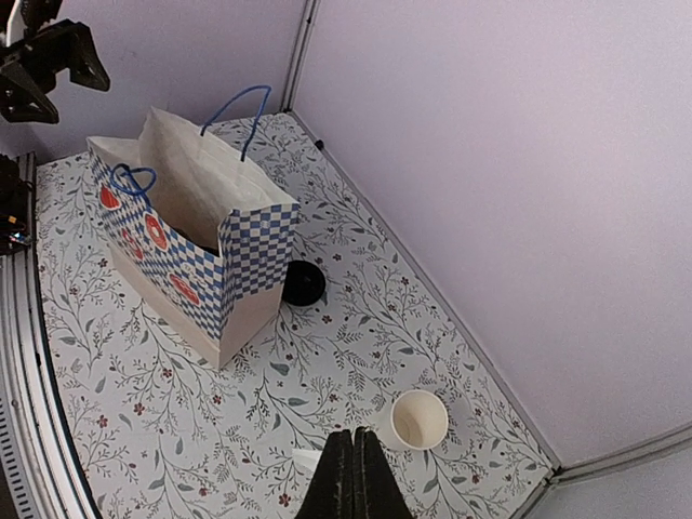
Prompt: please estimate depth for the spot at column 460, row 329
A. 24.7 cm
B. 41.9 cm
C. 71.2 cm
D. 120.9 cm
Response: C. 71.2 cm

Prompt: please estimate depth for the spot at column 575, row 104
A. 404.2 cm
B. 42.6 cm
C. 190.9 cm
D. 90.1 cm
Response: B. 42.6 cm

Prompt: please estimate depth for the spot at column 175, row 330
A. 54.5 cm
B. 89.7 cm
Response: A. 54.5 cm

Prompt: please estimate depth for the spot at column 229, row 410
A. 129.4 cm
B. 80.5 cm
C. 50.0 cm
D. 31.1 cm
Response: C. 50.0 cm

Prompt: please estimate depth for the spot at column 210, row 372
A. 52.6 cm
B. 37.4 cm
C. 26.6 cm
D. 18.9 cm
Response: A. 52.6 cm

Prompt: please estimate depth for the spot at column 526, row 284
A. 16.2 cm
B. 8.5 cm
C. 30.8 cm
D. 58.5 cm
Response: D. 58.5 cm

Prompt: Depth estimate for the spot at column 534, row 94, please.
A. 89.6 cm
B. 25.0 cm
C. 169.8 cm
D. 47.3 cm
Response: D. 47.3 cm

